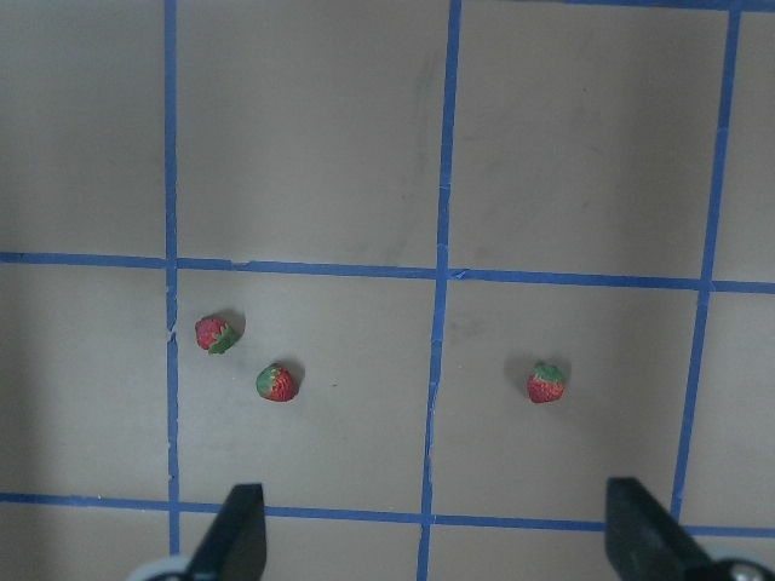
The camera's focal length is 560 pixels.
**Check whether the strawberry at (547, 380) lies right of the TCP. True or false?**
true

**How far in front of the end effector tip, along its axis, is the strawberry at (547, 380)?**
32.9cm

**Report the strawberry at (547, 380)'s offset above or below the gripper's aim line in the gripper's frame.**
down 5.4cm

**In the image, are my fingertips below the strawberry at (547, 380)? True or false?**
true

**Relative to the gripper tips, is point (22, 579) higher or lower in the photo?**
lower

